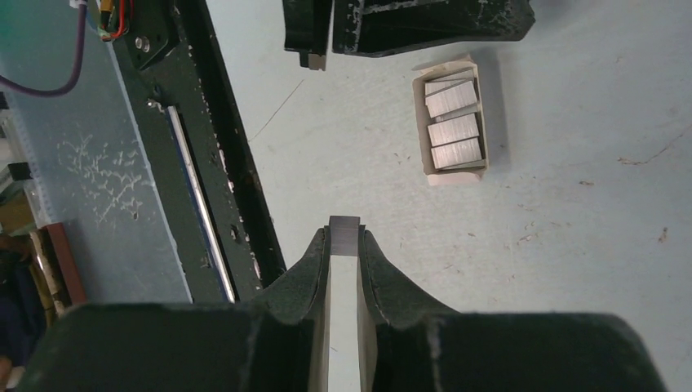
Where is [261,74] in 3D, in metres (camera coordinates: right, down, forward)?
(-0.066, -0.092, 0.266)

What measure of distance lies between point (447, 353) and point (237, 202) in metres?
0.299

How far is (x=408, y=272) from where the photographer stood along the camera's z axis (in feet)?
0.760

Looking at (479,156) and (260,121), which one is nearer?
(479,156)

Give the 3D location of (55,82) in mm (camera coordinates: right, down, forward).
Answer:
(-388, -150, 461)

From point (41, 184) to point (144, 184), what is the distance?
0.338m

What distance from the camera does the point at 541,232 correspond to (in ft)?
0.599

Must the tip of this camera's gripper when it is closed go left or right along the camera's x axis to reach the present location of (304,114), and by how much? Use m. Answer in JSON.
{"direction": "left", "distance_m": 0.030}

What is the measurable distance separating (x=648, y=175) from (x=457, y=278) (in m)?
0.107

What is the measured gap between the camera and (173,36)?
304 mm

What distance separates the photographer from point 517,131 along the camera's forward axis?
17.9 centimetres

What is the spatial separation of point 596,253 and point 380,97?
14.3cm

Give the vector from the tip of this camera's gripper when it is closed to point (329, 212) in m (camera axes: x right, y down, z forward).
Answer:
(-0.013, -0.005, 0.109)

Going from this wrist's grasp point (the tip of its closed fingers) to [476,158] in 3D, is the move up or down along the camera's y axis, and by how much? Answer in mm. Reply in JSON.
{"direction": "up", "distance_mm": 37}

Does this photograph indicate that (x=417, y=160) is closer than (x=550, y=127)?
No

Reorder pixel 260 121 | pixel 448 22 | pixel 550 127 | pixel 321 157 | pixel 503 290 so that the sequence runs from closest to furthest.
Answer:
pixel 448 22 < pixel 550 127 < pixel 503 290 < pixel 321 157 < pixel 260 121

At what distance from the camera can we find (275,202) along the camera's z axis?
287 millimetres

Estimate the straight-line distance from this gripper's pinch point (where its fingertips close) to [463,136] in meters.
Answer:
0.089

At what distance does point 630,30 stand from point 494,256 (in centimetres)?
12.2

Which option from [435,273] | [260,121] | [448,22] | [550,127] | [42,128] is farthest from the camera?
[42,128]

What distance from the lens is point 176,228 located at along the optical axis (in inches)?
14.52

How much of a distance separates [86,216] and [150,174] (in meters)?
0.211

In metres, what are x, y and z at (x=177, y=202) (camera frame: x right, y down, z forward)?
(-0.175, 0.006, 0.357)

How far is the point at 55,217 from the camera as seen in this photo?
57.2cm

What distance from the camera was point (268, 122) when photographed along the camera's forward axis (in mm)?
273

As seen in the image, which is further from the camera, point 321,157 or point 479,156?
point 321,157

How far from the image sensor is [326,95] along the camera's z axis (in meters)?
0.238
